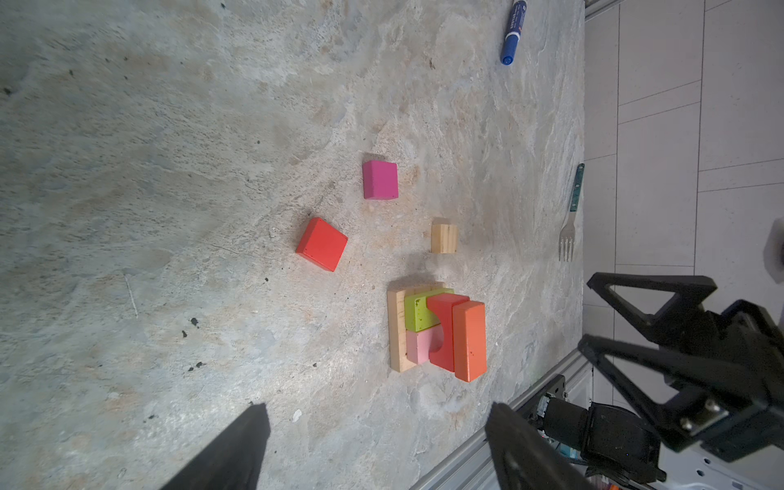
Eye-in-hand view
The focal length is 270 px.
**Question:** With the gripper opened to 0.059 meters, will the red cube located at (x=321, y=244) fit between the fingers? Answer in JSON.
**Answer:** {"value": true}

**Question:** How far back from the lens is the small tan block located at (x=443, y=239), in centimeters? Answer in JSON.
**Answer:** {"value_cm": 30.3}

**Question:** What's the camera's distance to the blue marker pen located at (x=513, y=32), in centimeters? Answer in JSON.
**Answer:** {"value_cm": 38.4}

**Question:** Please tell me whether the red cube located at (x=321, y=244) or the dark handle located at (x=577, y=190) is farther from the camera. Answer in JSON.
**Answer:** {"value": "dark handle"}

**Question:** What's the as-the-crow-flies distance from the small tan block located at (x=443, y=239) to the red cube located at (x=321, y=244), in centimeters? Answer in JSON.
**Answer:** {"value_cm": 14.9}

